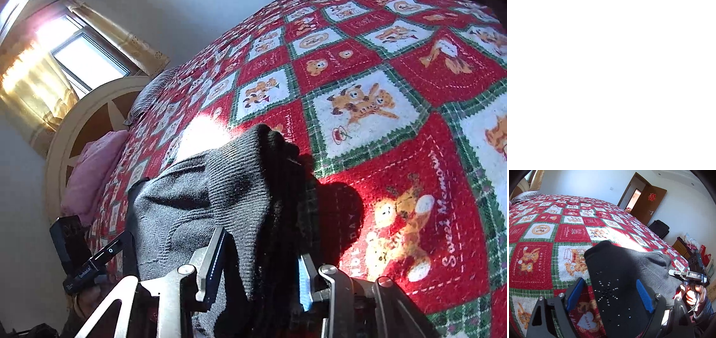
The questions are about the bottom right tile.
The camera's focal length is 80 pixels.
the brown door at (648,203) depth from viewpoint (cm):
197.5
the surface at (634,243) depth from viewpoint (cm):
26.8
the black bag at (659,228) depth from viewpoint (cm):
184.3
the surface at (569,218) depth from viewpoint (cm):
23.4
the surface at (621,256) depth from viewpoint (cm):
12.8
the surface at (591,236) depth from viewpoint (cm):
20.0
